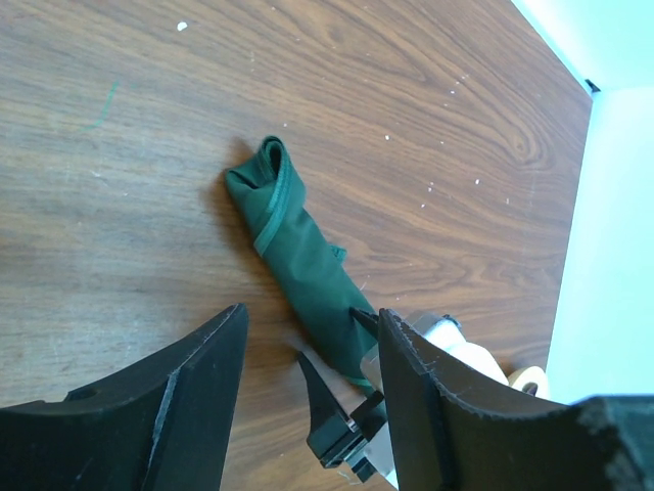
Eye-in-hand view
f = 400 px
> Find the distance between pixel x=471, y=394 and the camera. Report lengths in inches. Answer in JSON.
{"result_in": 2.8}
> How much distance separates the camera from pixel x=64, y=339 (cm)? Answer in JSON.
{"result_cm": 21.3}
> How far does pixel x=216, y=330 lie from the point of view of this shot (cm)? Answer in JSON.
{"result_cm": 11.2}
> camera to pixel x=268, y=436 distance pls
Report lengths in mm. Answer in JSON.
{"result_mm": 314}
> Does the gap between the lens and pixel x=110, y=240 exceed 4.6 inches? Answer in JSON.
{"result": true}
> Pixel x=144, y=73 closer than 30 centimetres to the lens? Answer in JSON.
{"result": true}
